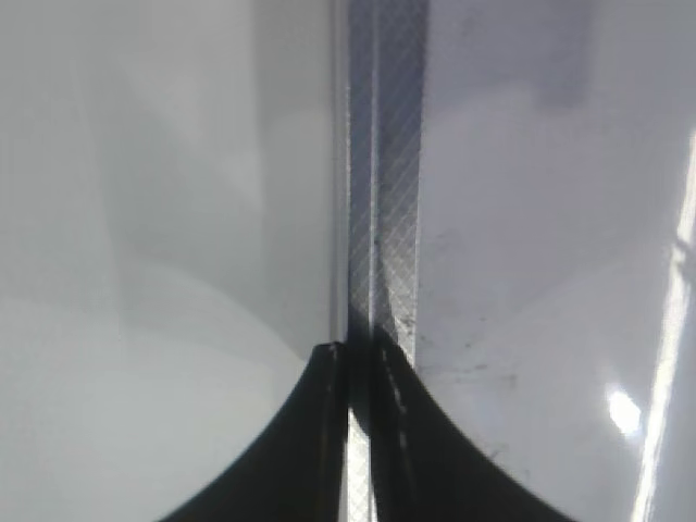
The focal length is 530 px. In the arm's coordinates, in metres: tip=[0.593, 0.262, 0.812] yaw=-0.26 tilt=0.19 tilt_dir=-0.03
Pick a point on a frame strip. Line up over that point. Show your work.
Frame strip: at (359, 371)
Where the gripper would land: (338, 338)
Offset right in the picture ≈ 0.002 m
Offset up in the picture ≈ 0.001 m
Picture right, in the arm's axes = (cos(yaw), sin(yaw)) = (cos(-0.26), sin(-0.26)) = (0.966, -0.257)
Picture up, in the arm's axes = (-sin(yaw), cos(yaw)) = (0.257, 0.966)
Move = offset right × picture right + offset up × picture up = 0.002 × (0.966, -0.257) + 0.001 × (0.257, 0.966) = (0.002, 0.000) m
Target = tip + move = (0.593, 0.262) + (0.002, 0.000) = (0.595, 0.262) m
Length of the move = √(0.002² + 0.000²) = 0.002 m
Lined up before moving (within 0.02 m)? 0.002 < 0.02, so yes
